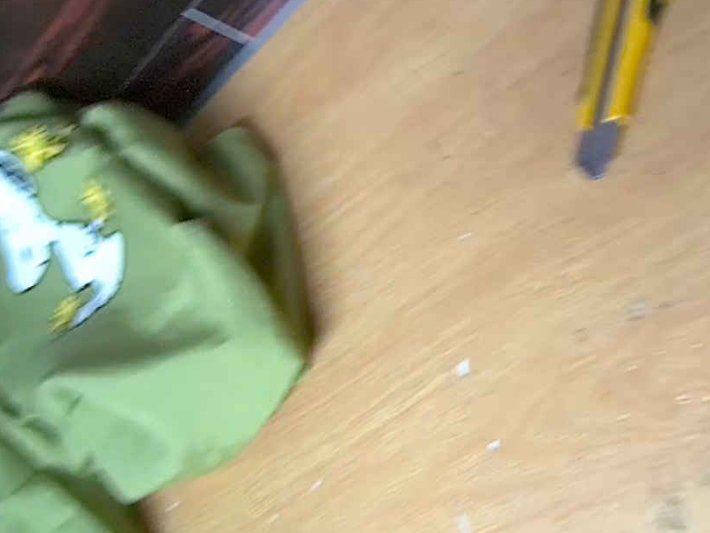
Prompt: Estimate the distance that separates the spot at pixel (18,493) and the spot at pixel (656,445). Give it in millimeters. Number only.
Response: 468

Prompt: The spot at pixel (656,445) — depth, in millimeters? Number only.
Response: 256

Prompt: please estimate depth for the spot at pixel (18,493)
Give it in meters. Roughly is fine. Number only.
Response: 0.52

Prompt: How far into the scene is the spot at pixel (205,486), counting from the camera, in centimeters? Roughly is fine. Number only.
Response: 50

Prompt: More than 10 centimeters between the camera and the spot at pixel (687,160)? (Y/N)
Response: Y

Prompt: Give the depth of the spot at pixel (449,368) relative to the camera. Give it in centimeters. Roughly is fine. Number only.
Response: 35

